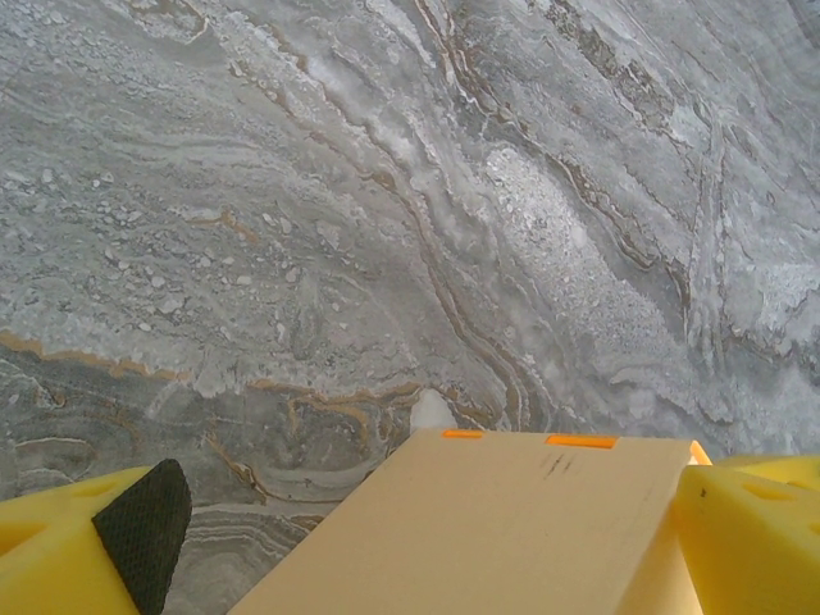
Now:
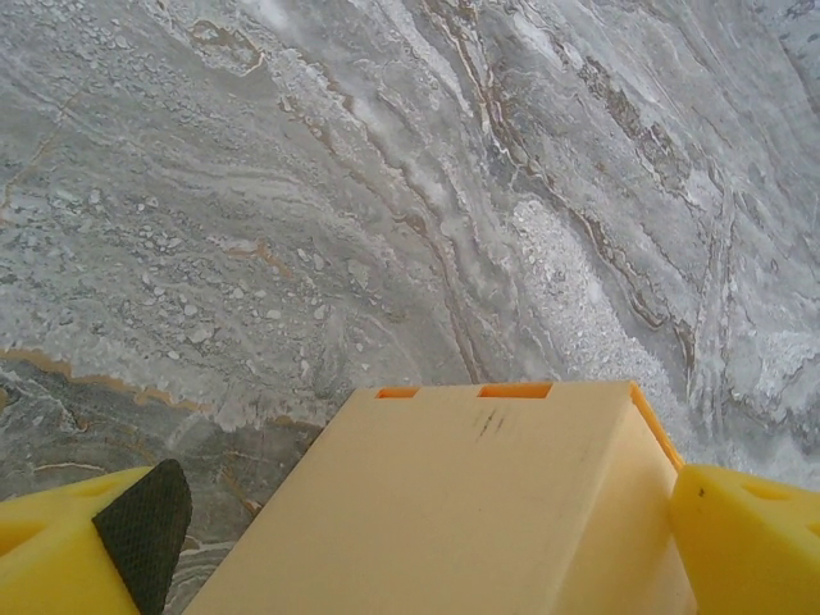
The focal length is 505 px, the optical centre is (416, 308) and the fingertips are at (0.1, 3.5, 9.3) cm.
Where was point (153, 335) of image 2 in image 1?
[122, 308]
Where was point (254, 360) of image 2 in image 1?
[228, 327]
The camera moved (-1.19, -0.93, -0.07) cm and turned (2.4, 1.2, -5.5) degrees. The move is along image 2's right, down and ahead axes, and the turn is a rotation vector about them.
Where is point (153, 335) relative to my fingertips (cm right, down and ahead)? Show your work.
In image 1: (122, 308)
Lens distortion: small
Corrected for the turn = (122, 308) rotated by (-2.4, -1.2, 5.5) degrees = (108, 300)
Disparity in x = 108 - 153 = -45 px
Pixels from centre = 108 - 416 = -308 px
Depth = (focal length * move right - pixels from centre * move ahead) / disparity = (505 * (-1.19) - (-308) * (-0.07)) / (-45) = (-600.95 - 21.56) / (-45) = -622.51 / (-45) = 13.8 cm
Right of the camera = (x - centre x) * depth / focal length = (153 - 416) * 13.8 / 505 = -7.2 cm
Down from the camera = (y - centre y) * depth / focal length = (335 - 308) * 13.8 / 505 = 0.7 cm
Offset = (right, down, depth) - fingertips = (-7.2, 0.7, 13.8) - (0.1, 3.5, 9.3) = (-7.3, -2.8, 4.5) cm
Between the fingers? no
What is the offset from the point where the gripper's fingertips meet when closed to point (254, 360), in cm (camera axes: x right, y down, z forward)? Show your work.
In image 1: (228, 327)
Lens distortion: small
Corrected for the turn = (228, 327) rotated by (-2.4, -1.2, 5.5) degrees = (214, 330)
Disparity in x = 214 - 254 = -40 px
Pixels from centre = 214 - 416 = -202 px
Depth = (focal length * move right - pixels from centre * move ahead) / disparity = (505 * (-1.19) - (-202) * (-0.07)) / (-40) = (-600.95 - 14.14) / (-40) = -615.09 / (-40) = 15.4 cm
Right of the camera = (x - centre x) * depth / focal length = (254 - 416) * 15.4 / 505 = -4.9 cm
Down from the camera = (y - centre y) * depth / focal length = (360 - 308) * 15.4 / 505 = 1.6 cm
Offset = (right, down, depth) - fingertips = (-4.9, 1.6, 15.4) - (0.1, 3.5, 9.3) = (-5.0, -1.9, 6.1) cm
Between the fingers? no
